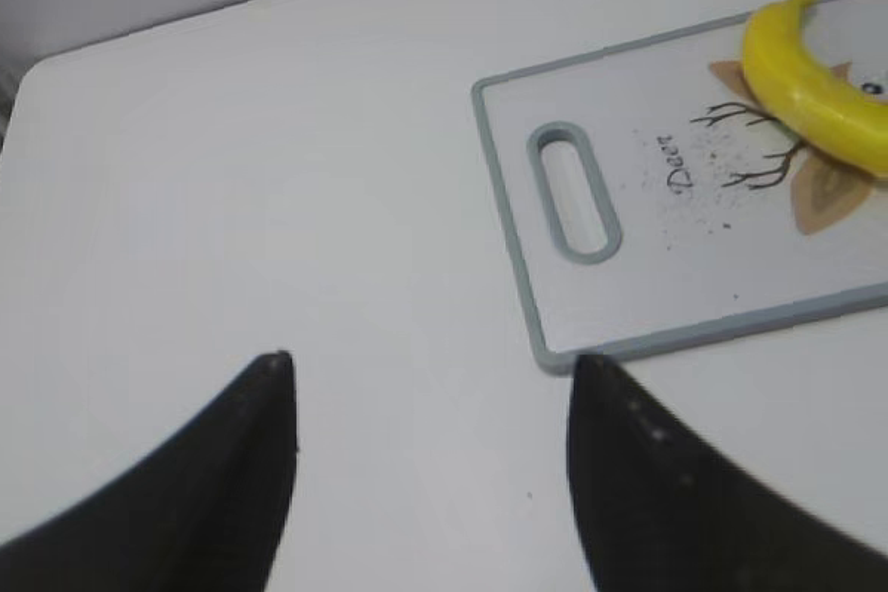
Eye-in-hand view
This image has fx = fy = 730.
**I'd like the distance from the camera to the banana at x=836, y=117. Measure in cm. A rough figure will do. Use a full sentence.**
Along the camera's viewing axis, the banana at x=836, y=117 is 41 cm out.

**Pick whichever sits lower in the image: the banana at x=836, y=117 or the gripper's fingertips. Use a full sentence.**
The gripper's fingertips are lower in the image.

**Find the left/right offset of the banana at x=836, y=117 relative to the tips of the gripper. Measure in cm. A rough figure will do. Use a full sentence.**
I need to move sideways to line up with the banana at x=836, y=117, and the move is 23 cm right.

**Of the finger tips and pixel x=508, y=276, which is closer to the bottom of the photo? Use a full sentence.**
The finger tips are nearer the bottom of the photo than pixel x=508, y=276.

